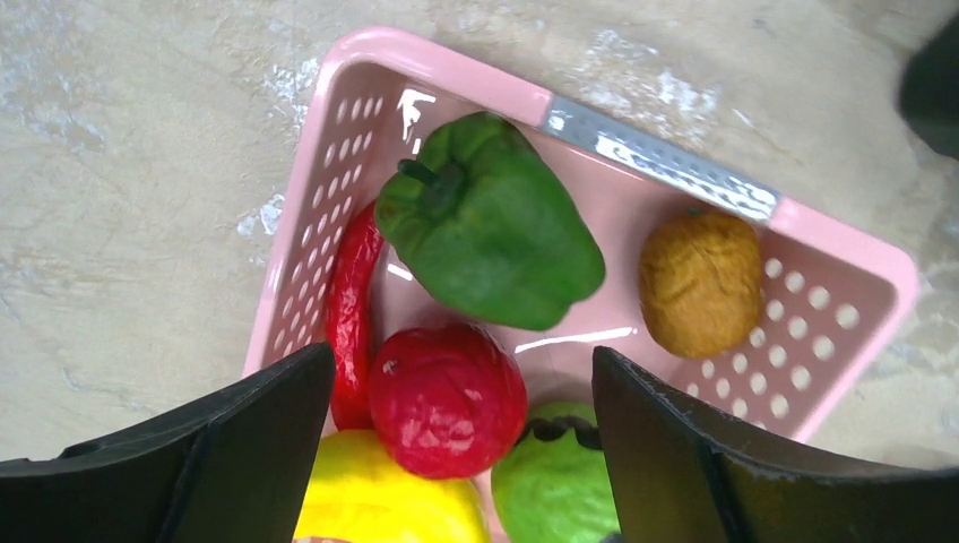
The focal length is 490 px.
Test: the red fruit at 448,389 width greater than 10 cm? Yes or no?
no

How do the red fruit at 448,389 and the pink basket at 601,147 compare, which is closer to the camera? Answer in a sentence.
Of the red fruit at 448,389 and the pink basket at 601,147, the one in front from the camera's view is the pink basket.

